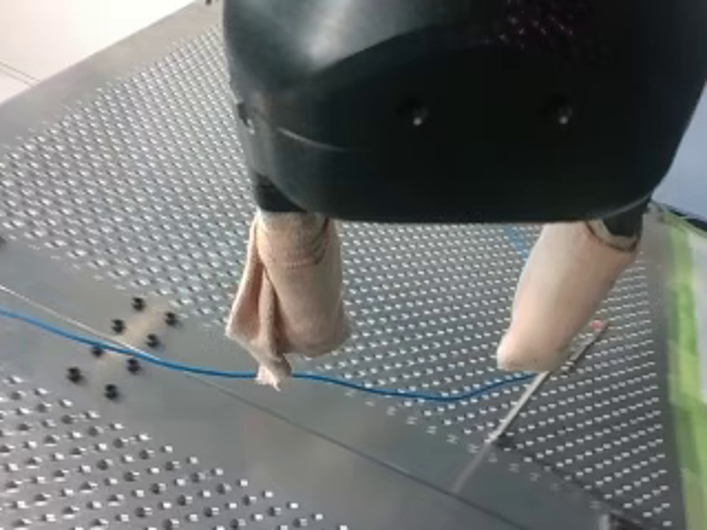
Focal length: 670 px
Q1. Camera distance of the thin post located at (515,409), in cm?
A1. The depth is 57.2 cm.

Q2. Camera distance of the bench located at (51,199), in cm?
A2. The depth is 65.5 cm.

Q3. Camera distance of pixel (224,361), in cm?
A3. The depth is 57.5 cm.

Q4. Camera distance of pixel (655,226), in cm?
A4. The depth is 104.1 cm.

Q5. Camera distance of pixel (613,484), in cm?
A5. The depth is 60.4 cm.

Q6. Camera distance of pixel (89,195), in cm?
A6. The depth is 67.7 cm.

